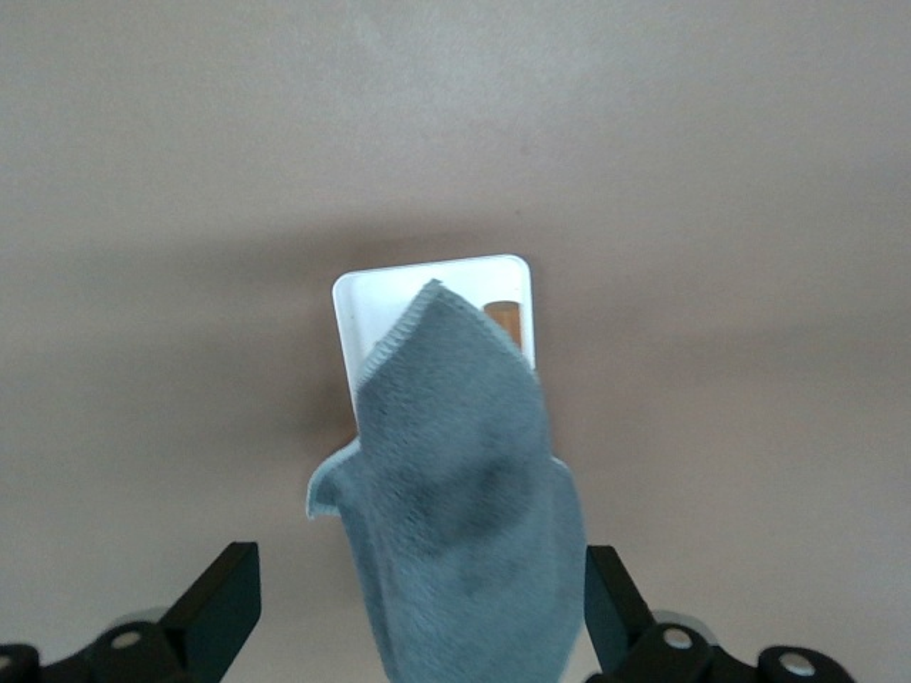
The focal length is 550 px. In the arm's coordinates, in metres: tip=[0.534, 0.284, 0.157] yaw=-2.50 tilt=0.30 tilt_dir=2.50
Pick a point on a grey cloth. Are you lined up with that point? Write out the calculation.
Grey cloth: at (453, 498)
Where the gripper would land: (422, 496)
Error right in the picture ≈ 0.011 m
Error up in the picture ≈ -0.004 m
Picture right, in the arm's axes = (cos(yaw), sin(yaw)) = (cos(-2.50), sin(-2.50)) = (-0.801, -0.598)
Picture up, in the arm's axes = (-sin(yaw), cos(yaw)) = (0.598, -0.801)
Move = error right × picture right + error up × picture up = 0.011 × (-0.801, -0.598) + (-0.004) × (0.598, -0.801) = (-0.011, -0.003) m
Target = tip + move = (0.534, 0.284) + (-0.011, -0.003) = (0.523, 0.281) m
Length of the move = √((-0.011)² + (-0.003)²) = 0.011 m
Lined up (within 0.02 m)? 0.011 < 0.02, so yes
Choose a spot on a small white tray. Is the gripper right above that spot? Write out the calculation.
Small white tray: at (372, 299)
Where the gripper would land: (422, 496)
Error right in the picture ≈ -0.021 m
Error up in the picture ≈ 0.035 m
Picture right, in the arm's axes = (cos(yaw), sin(yaw)) = (cos(-2.50), sin(-2.50)) = (-0.801, -0.598)
Picture up, in the arm's axes = (-sin(yaw), cos(yaw)) = (0.598, -0.801)
Move = error right × picture right + error up × picture up = -0.021 × (-0.801, -0.598) + 0.035 × (0.598, -0.801) = (0.038, -0.015) m
Target = tip + move = (0.534, 0.284) + (0.038, -0.015) = (0.572, 0.269) m
Length of the move = √(0.038² + (-0.015)²) = 0.041 m
Lined up (within 0.02 m)? 0.041 ≥ 0.02, so no
